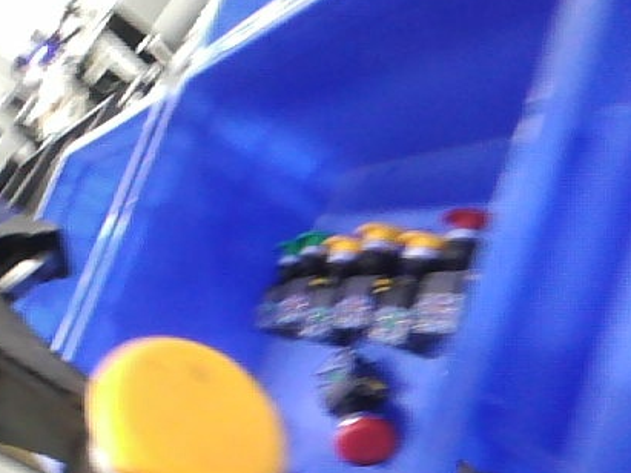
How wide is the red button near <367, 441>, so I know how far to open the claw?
36 millimeters.
